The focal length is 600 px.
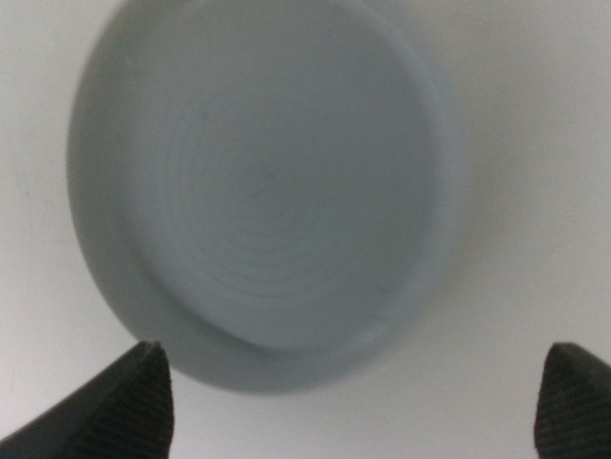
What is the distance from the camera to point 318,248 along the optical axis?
0.27m

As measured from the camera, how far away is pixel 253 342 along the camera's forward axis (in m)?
0.28

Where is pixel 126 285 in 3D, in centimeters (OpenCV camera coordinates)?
(-9.1, 2.8, 30.9)

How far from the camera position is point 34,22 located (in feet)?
1.00

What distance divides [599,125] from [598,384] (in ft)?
0.52

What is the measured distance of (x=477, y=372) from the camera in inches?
10.14

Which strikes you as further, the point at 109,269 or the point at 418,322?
the point at 109,269

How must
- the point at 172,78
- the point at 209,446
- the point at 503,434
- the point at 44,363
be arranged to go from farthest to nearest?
1. the point at 44,363
2. the point at 209,446
3. the point at 172,78
4. the point at 503,434

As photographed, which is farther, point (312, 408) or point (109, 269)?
point (109, 269)

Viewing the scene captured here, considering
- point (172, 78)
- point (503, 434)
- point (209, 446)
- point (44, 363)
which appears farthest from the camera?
point (44, 363)

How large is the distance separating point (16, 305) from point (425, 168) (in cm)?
23.4

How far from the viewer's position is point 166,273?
0.971 ft

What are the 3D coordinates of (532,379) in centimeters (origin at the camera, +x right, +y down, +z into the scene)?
(9.4, 6.2, 25.1)

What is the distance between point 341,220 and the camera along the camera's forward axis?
10.31 inches

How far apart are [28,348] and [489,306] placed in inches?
9.70

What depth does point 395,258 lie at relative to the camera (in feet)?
0.84

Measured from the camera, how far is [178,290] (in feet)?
0.97

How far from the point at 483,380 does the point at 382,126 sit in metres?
0.12

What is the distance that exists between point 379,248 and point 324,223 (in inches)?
1.04

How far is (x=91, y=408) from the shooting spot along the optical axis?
0.09 meters

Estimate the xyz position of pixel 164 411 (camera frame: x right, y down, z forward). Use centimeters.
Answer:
(-2.7, 3.5, 11.6)

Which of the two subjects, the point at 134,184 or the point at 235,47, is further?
the point at 134,184

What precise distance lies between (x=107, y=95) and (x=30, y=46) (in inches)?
2.10
